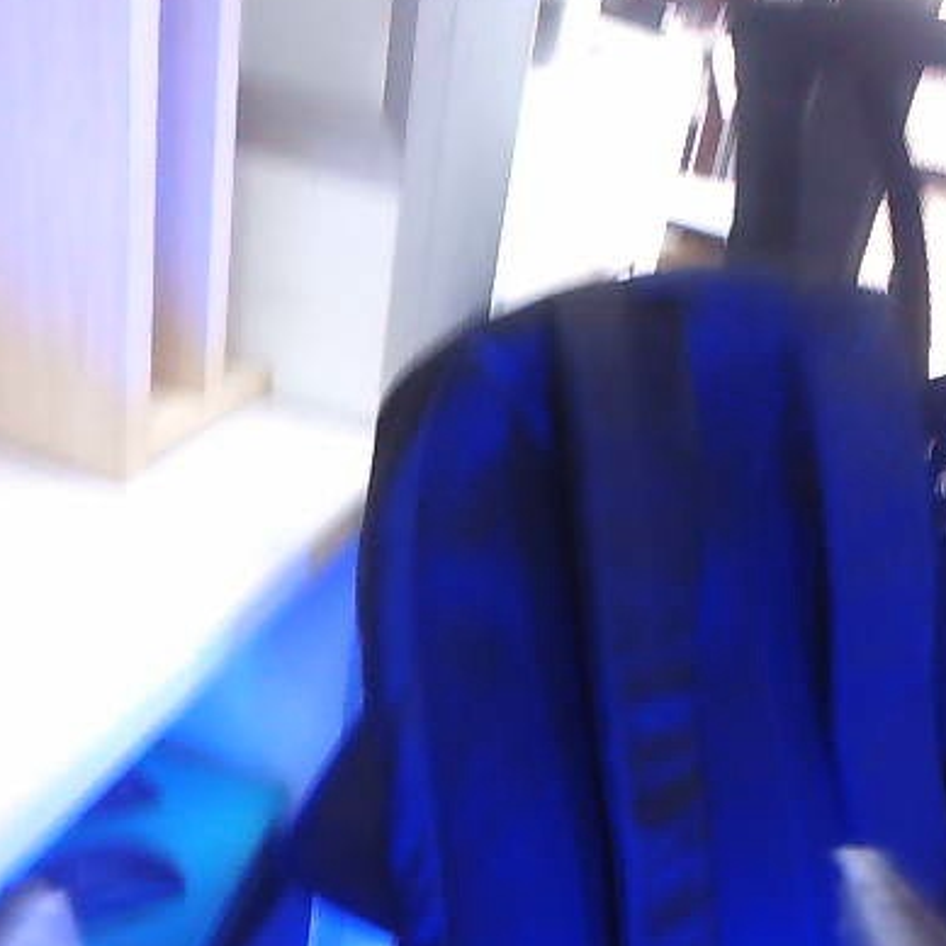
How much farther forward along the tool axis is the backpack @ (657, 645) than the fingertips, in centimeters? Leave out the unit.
27.2
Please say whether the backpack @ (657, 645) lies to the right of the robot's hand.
Yes.
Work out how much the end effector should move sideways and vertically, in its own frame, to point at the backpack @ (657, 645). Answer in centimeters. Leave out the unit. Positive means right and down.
4.6, 19.2
